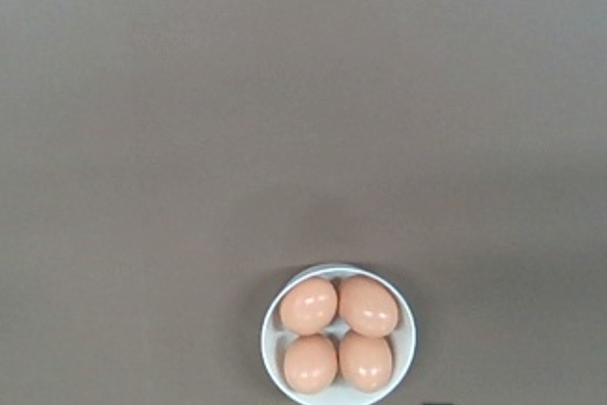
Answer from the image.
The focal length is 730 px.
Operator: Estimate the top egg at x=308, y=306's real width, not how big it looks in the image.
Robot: about 0.048 m
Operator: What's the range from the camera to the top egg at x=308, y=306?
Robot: about 0.547 m
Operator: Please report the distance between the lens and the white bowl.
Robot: about 0.563 m
